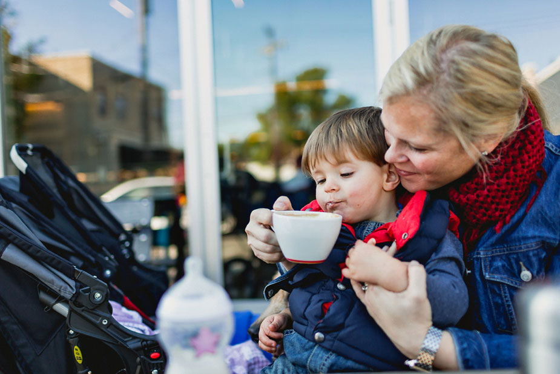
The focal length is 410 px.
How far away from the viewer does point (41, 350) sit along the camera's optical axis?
126cm

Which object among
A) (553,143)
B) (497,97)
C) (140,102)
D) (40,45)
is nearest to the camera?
(497,97)

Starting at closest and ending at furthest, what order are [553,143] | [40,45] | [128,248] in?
[553,143] < [128,248] < [40,45]

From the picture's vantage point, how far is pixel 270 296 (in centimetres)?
123

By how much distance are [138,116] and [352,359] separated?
911 cm

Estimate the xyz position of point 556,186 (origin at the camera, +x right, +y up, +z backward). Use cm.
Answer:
(72, 0, -107)

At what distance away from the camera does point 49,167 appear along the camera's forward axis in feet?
5.92

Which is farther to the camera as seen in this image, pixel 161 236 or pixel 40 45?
pixel 40 45

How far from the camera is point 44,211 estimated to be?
1.61m

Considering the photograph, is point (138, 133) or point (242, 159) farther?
point (138, 133)

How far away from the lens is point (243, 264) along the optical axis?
4250 millimetres

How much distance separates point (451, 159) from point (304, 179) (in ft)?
16.3

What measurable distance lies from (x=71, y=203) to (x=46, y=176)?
15 centimetres

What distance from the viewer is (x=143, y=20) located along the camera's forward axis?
6555mm

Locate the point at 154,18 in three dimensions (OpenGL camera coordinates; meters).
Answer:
(-1.95, 2.61, -6.39)

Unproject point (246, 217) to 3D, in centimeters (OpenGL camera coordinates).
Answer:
(-42, -38, -514)

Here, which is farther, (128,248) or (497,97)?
(128,248)

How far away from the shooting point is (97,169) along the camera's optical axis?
8.66 meters

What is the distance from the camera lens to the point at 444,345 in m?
0.87

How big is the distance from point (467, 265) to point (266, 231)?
0.55 metres

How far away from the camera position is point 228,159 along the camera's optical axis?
22.2ft

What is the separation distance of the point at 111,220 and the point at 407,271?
61.6 inches

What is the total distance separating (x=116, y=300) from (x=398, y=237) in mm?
1103
